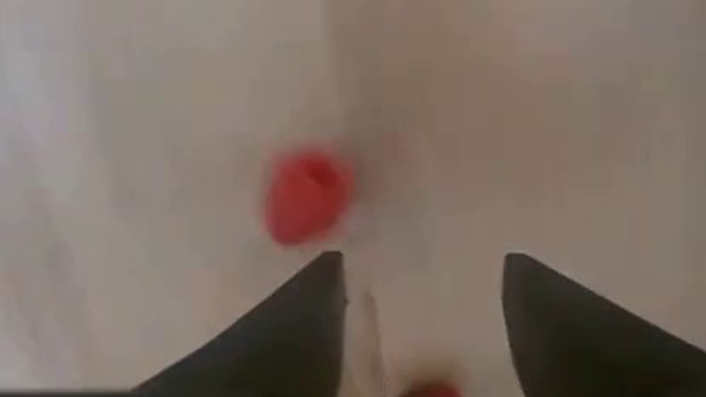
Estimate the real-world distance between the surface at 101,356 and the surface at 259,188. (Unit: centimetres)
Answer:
About 8.1 centimetres apart.
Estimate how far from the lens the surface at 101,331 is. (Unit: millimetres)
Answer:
Roughly 180 millimetres.
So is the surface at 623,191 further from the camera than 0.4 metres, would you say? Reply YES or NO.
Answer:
NO
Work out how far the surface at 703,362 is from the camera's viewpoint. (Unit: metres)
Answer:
Looks like 0.061 metres.
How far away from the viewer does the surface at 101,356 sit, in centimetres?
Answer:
The camera is 18.2 centimetres from the surface at 101,356.
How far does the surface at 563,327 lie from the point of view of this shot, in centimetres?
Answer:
That's 7.6 centimetres.
